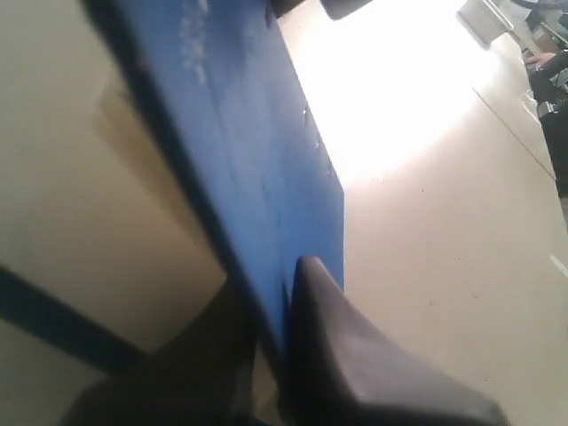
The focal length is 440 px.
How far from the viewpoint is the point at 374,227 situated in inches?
12.10

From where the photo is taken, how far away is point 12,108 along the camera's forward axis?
0.598 feet

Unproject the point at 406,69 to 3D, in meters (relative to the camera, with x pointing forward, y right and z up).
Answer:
(0.583, 0.165, 0.164)

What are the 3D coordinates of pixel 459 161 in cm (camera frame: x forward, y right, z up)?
(49.9, 20.1, 3.6)

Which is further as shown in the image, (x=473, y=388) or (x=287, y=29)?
(x=287, y=29)

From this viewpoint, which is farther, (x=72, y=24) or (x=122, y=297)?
(x=72, y=24)

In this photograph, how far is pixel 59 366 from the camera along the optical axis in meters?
0.14

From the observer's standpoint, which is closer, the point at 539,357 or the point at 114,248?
the point at 114,248

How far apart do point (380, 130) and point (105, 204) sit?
29.0cm

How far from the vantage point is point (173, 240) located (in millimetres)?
192

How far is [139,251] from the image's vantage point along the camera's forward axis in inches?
7.07

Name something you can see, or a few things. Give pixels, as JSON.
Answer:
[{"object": "cover", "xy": [257, 134]}]

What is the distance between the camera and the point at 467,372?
0.28m

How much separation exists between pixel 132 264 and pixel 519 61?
5.572ft

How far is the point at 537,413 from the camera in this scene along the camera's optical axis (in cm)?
30.5

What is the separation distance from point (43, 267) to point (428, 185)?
0.34 m

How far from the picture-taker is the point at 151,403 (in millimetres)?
52
